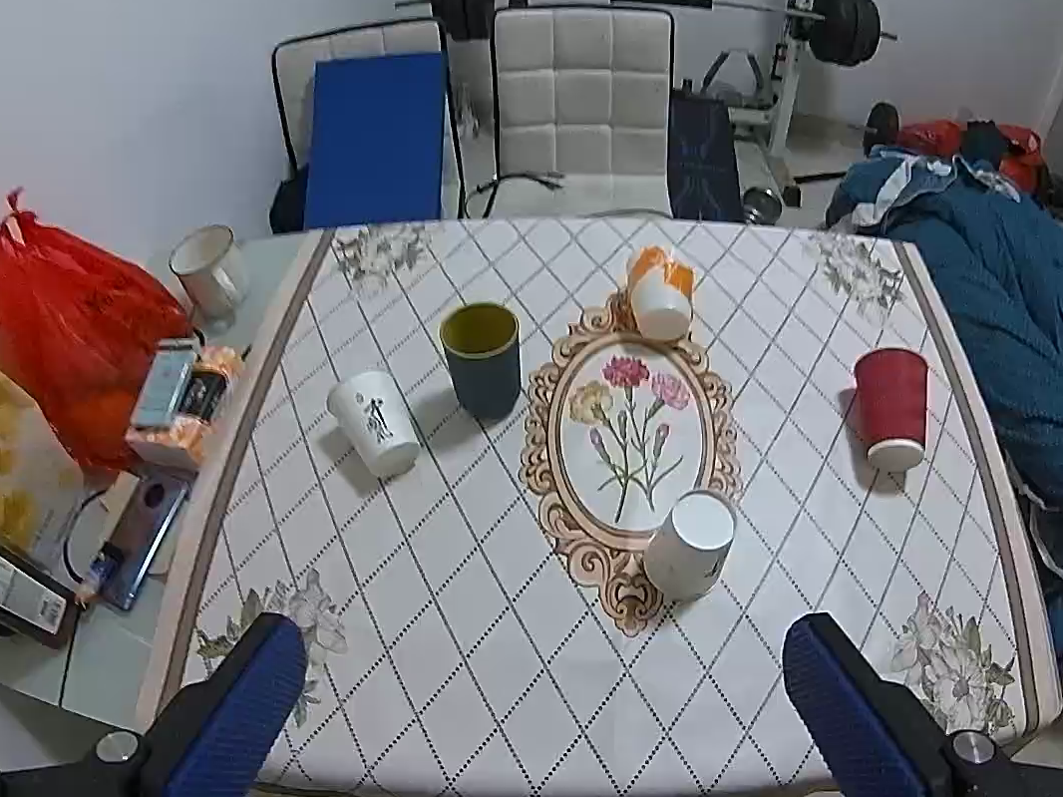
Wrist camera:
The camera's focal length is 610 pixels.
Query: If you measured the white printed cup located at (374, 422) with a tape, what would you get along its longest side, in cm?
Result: ~10.5 centimetres
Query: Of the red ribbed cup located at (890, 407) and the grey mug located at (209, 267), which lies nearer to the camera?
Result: the red ribbed cup
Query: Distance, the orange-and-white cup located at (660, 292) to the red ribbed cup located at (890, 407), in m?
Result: ~0.267 metres
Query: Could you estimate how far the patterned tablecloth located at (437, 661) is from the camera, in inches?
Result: ~19.0 inches
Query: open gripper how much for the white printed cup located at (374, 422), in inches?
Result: ~2.6 inches
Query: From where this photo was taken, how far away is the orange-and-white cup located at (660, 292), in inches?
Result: ~24.4 inches
